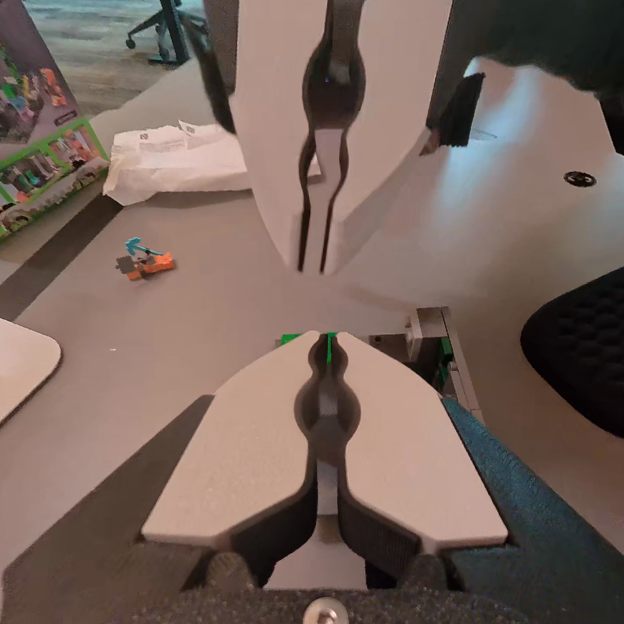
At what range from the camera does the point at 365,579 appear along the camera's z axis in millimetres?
190

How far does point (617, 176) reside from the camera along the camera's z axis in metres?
0.453

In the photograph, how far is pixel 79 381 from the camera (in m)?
0.302

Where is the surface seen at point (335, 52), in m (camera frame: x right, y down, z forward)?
(0.010, -0.098, 0.163)

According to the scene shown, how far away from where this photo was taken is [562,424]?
24.4cm

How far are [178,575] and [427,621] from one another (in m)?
0.037

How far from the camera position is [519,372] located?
0.907 ft

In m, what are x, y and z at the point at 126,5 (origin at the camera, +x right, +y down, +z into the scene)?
(-1.798, -2.931, 4.321)

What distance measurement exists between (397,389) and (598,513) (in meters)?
0.211

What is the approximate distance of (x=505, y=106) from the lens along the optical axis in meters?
0.603

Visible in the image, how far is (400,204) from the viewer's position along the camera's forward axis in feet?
1.447

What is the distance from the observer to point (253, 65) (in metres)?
0.128

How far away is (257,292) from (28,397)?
0.646 feet

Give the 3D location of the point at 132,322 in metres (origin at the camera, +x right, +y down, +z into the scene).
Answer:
(-0.156, 0.014, 0.343)

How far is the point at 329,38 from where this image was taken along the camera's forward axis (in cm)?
12.7

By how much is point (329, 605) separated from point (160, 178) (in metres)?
0.472
